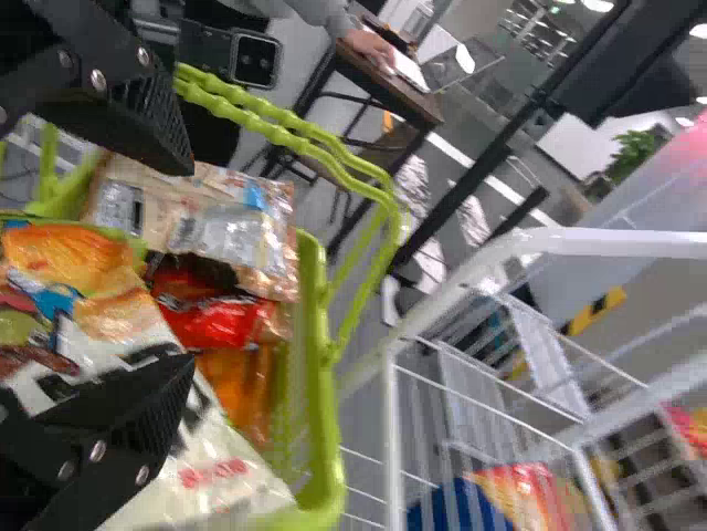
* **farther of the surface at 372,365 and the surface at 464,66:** surface at 464,66
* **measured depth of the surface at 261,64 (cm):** 41.0
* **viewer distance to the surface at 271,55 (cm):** 40.7
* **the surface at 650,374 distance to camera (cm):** 151.2
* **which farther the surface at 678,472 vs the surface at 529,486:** surface at 678,472
